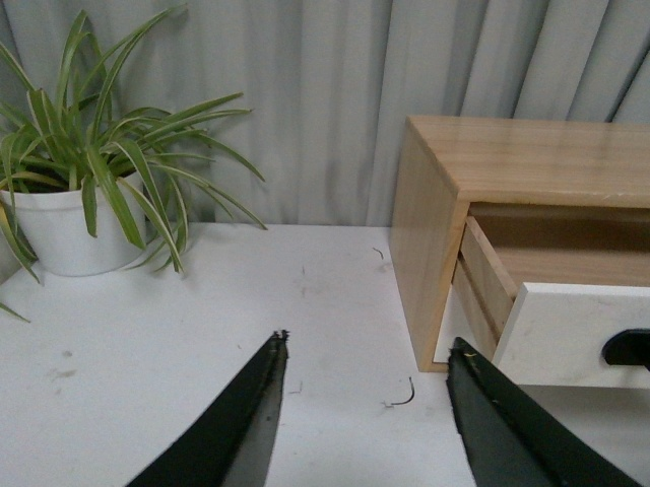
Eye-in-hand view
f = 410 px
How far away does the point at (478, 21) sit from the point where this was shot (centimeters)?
Roughly 53 cm from the viewpoint.
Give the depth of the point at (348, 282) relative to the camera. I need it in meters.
That's 0.57 m.
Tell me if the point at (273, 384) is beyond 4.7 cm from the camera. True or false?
true
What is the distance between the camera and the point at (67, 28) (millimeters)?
Roughly 531 mm from the viewpoint.
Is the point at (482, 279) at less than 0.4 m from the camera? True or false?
true
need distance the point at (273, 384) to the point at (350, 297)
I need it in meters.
roughly 0.46 m
